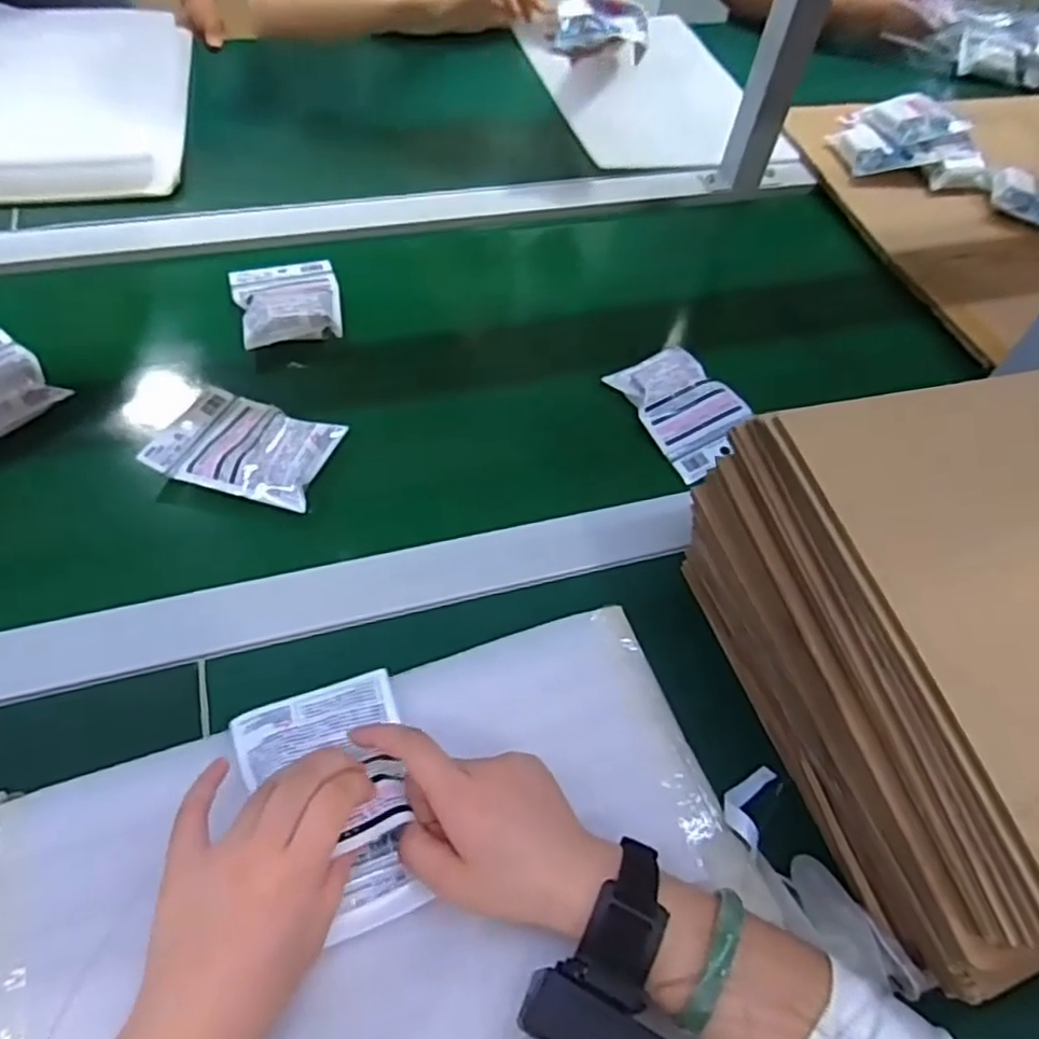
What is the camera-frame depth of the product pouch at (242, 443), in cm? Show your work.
Edge pixels: (137, 460), (348, 428)
Real size across the view ≈ 17.1 cm
Apparent size = √((348 - 137)² + (460 - 428)²) = 213 px
Focal length ≈ 720 px
Distance = focal length × real size / apparent size = 720 × 17.1 / 213 = 57.8 cm
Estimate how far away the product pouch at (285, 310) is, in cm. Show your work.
Edge pixels: (233, 301), (339, 287)
Real size across the view ≈ 10.2 cm
Apparent size = √((339 - 233)² + (301 - 287)²) = 107 px
Distance = focal length × real size / apparent size = 720 × 10.2 / 107 = 68.6 cm
